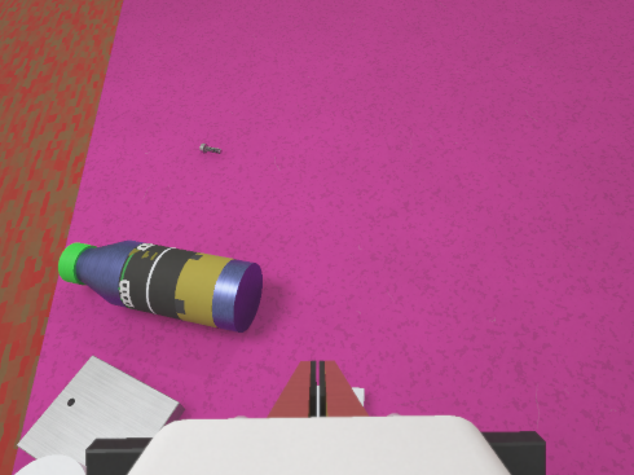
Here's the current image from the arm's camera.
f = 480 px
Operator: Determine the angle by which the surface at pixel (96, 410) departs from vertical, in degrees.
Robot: 90°
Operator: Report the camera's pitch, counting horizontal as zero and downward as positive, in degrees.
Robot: 51°
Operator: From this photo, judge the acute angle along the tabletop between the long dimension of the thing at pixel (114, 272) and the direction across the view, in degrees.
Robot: 16°
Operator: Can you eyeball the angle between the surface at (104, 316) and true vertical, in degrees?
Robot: 90°
